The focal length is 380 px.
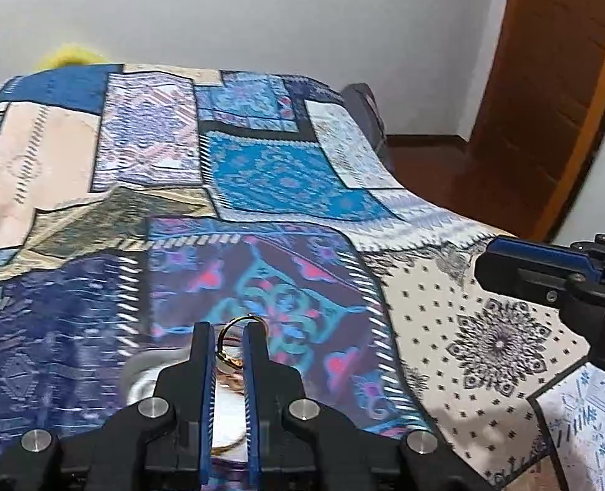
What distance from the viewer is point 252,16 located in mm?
1227

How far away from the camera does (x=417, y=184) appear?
1.75 metres

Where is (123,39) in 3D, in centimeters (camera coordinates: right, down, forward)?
(-59.0, -72.4, 107.4)

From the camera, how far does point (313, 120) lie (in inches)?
28.22

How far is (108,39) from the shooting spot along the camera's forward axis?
1047 millimetres

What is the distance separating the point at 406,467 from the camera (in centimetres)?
6.7

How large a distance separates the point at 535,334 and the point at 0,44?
5.032 ft

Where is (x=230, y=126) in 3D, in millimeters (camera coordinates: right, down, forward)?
(-120, -205, 624)

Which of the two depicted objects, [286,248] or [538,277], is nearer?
[538,277]

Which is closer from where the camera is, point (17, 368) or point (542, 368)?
point (17, 368)

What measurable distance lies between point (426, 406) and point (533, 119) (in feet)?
6.18

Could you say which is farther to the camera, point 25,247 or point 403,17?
point 403,17

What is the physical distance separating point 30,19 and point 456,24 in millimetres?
1896

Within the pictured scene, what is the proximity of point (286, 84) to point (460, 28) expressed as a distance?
4.879 ft

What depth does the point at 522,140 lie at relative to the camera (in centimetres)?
170.1

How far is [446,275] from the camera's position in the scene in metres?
0.37

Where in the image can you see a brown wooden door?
(558, 25)

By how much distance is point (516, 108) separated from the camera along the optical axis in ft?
5.58
